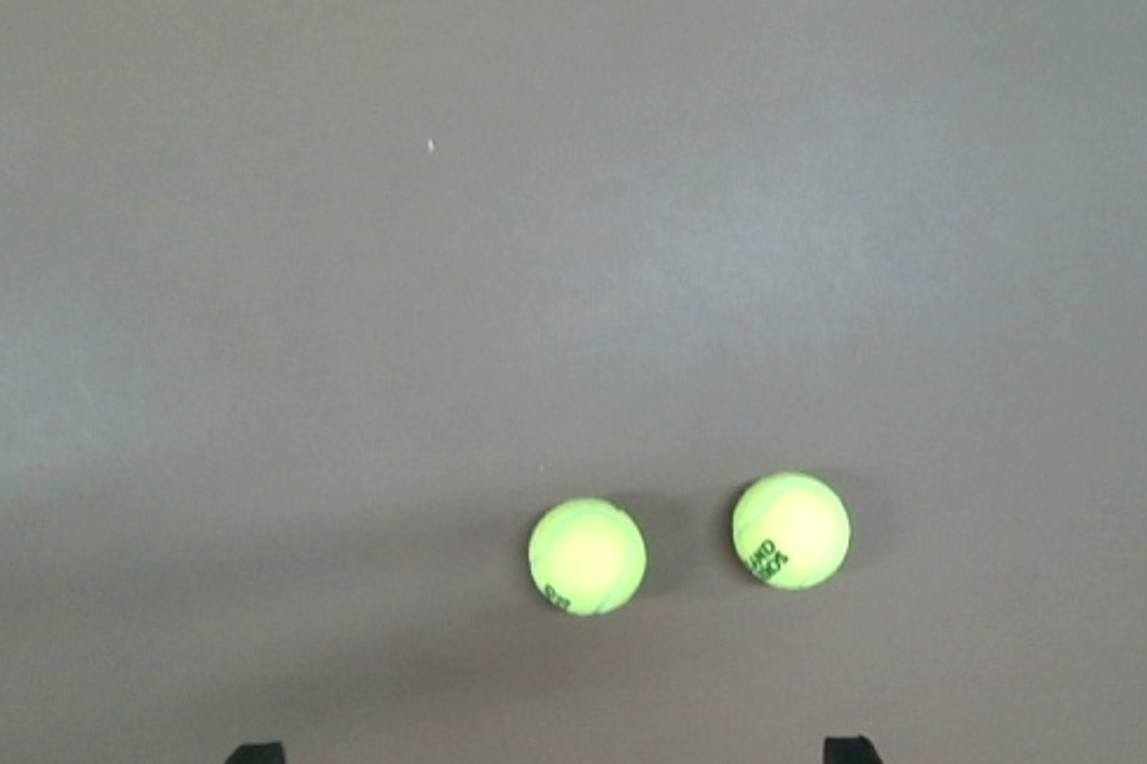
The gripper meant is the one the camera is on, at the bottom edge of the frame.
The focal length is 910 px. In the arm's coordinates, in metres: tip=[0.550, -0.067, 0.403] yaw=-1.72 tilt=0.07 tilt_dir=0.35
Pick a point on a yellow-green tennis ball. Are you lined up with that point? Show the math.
Yellow-green tennis ball: at (790, 527)
Spot straight below the gripper: (616, 486)
Offset right in the picture ≈ 0.099 m
Offset up in the picture ≈ -0.019 m
Picture right, in the arm's axes = (cos(yaw), sin(yaw)) = (cos(-1.72), sin(-1.72)) = (-0.149, -0.989)
Picture up, in the arm's axes = (-sin(yaw), cos(yaw)) = (0.989, -0.149)
Move = offset right × picture right + offset up × picture up = 0.099 × (-0.149, -0.989) + (-0.019) × (0.989, -0.149) = (-0.034, -0.095) m
Target = tip + move = (0.550, -0.067) + (-0.034, -0.095) = (0.516, -0.162) m
Distance to move = √((-0.034)² + (-0.095)²) = 0.101 m
Lined up (within 0.02 m)? 0.101 ≥ 0.02, so no
